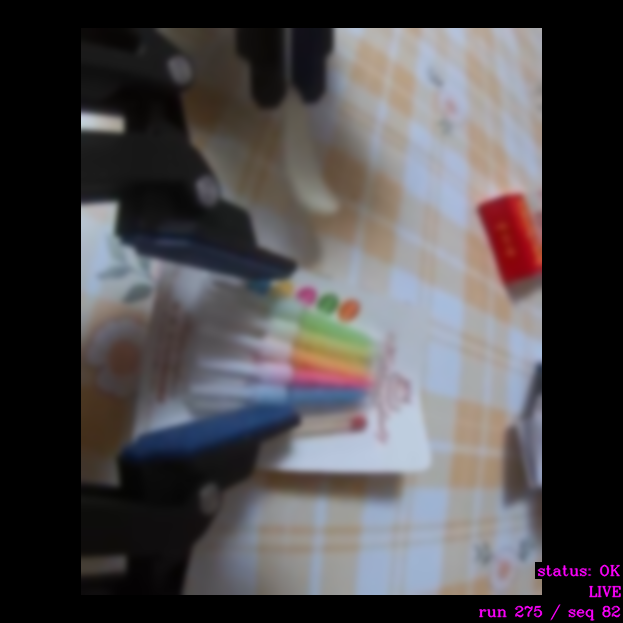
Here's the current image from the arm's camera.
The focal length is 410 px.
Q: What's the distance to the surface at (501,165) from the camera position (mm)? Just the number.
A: 286
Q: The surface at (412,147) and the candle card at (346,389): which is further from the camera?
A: surface at (412,147)
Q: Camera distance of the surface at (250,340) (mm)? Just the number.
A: 133
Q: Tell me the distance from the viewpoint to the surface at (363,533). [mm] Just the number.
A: 161
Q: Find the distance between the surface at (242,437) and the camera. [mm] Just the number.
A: 94
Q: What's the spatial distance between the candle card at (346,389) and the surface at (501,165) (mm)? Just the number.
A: 245
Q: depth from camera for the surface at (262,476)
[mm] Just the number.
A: 146
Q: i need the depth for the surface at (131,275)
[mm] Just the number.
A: 138
